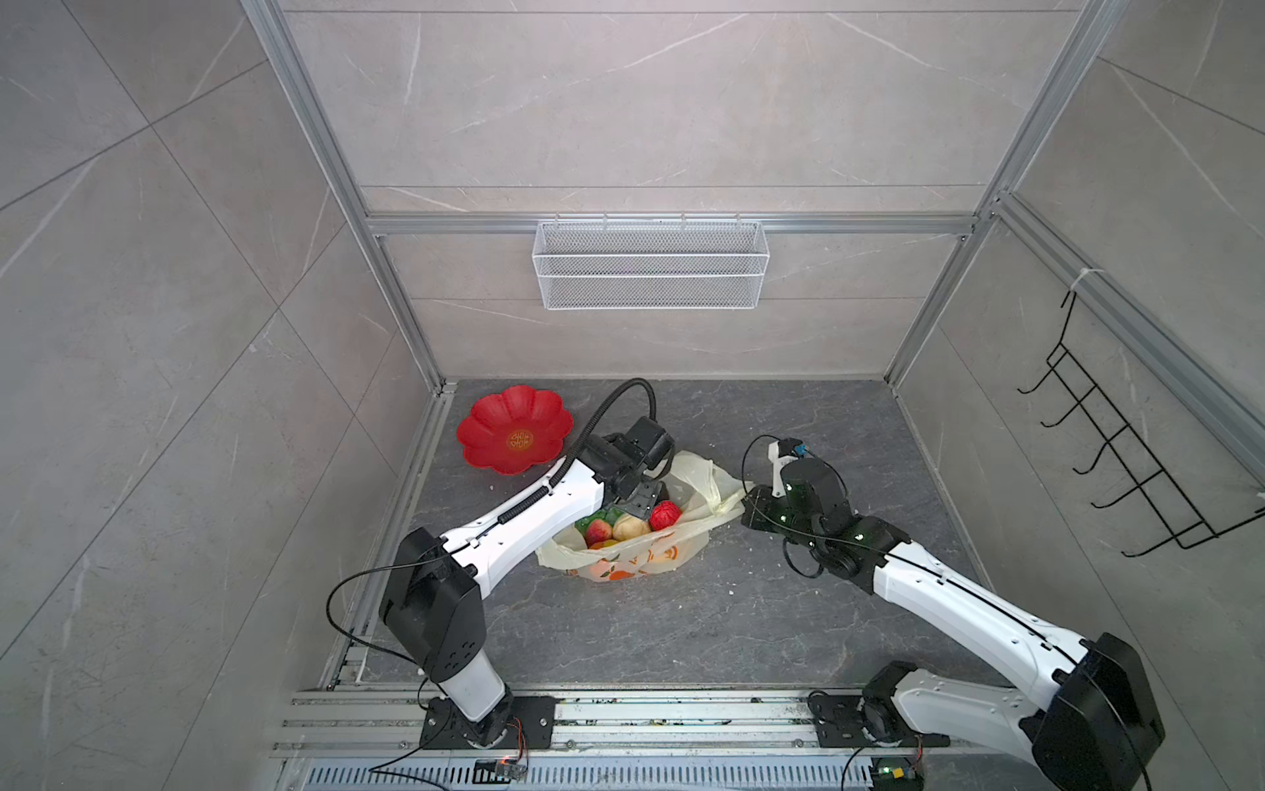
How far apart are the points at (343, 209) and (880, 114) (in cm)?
96.6
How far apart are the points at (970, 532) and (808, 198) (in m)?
0.76
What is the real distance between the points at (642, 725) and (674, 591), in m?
0.22
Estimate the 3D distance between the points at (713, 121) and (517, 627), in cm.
93.0
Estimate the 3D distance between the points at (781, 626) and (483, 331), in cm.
90.8
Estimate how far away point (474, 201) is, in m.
0.91
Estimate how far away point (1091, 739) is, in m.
0.39
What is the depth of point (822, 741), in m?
0.73
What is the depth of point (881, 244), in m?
0.98
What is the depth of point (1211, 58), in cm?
57.8
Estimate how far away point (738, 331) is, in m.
1.18
